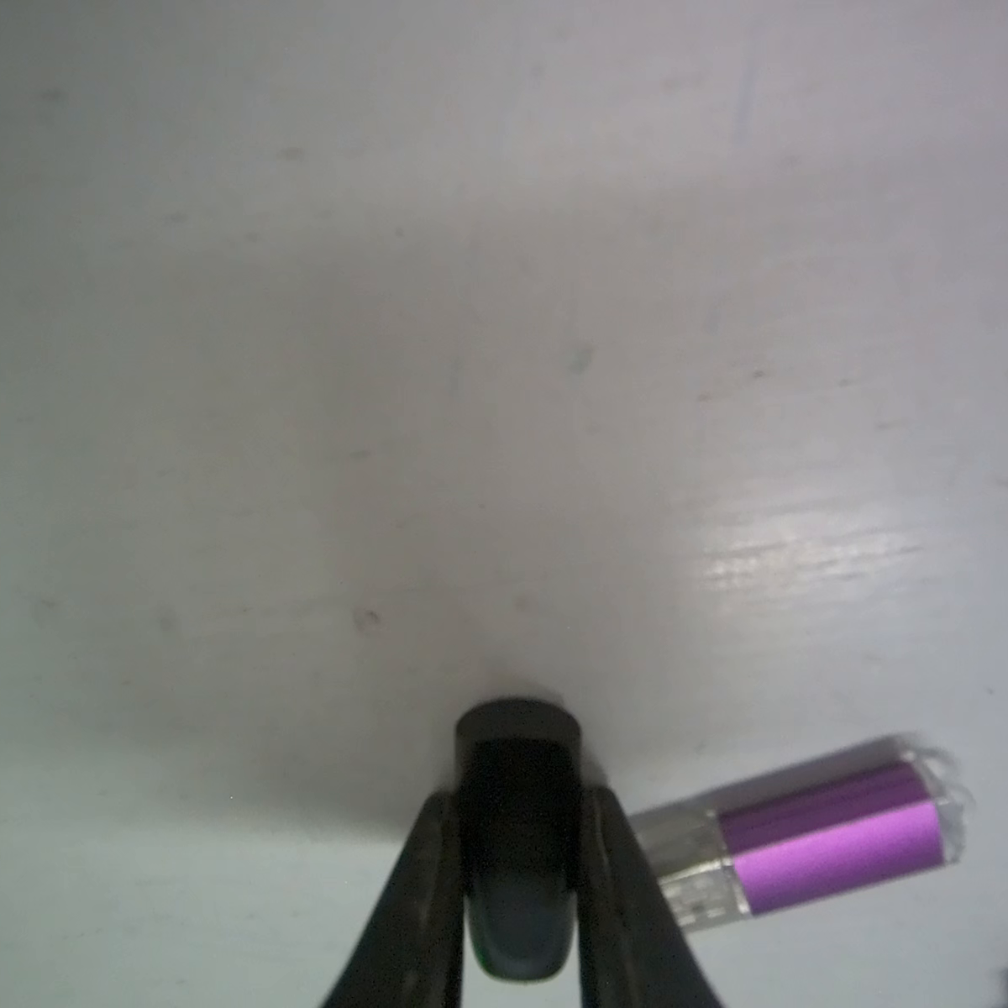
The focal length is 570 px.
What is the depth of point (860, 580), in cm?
7.2
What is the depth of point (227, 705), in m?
0.082
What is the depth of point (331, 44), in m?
0.052
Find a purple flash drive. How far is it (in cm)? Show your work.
Location: (742, 858)
Endpoints: (794, 786), (822, 897)
Apparent size = sqrt((822 - 794)^2 + (897 - 786)^2) = 114 px
Physical size: about 1.8 cm
Distance from the camera = focal length * physical size / apparent size = 570 * 1.8 / 114 = 9.0 cm
